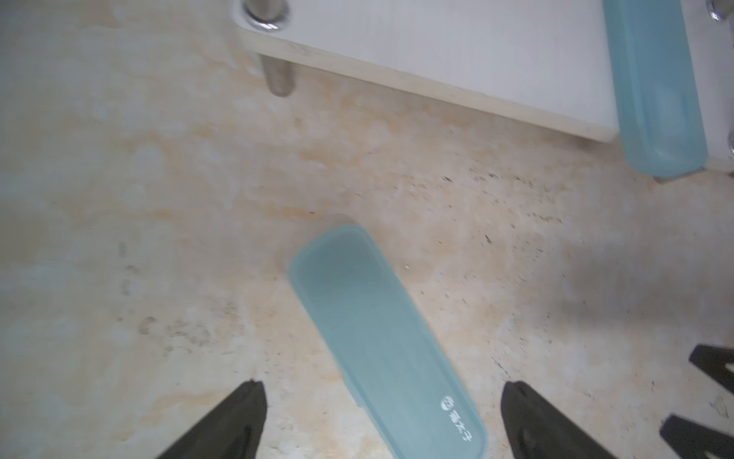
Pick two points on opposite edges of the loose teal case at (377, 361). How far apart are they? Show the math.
Real size ≈ 8.2 cm
Edge pixels: (344, 381), (429, 330)
Size in pixels = √((429 − 344)² + (381 − 330)²) = 99 px
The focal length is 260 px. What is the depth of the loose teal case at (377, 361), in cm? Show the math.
Depth = focal length × real size / size in pixels = 260 × 8.2 / 99 = 21.5 cm
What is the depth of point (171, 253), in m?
0.193
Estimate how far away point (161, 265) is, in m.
0.191
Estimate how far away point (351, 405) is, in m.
0.206
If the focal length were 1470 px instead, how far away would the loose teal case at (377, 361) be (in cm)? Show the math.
Depth = focal length × real size / size in pixels = 1470 × 8.2 / 99 = 121.8 cm
